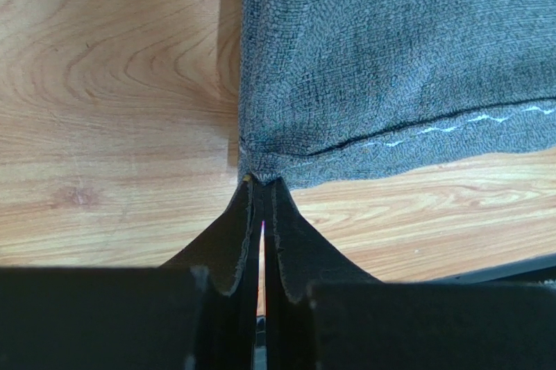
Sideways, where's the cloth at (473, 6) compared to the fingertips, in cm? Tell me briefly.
6.5 centimetres to the right or so.

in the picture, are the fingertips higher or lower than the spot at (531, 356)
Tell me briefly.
In the picture, the fingertips appear higher than the spot at (531, 356).

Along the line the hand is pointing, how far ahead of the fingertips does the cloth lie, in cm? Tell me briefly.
3.8 centimetres along the approach axis.

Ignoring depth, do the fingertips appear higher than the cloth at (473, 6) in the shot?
No.

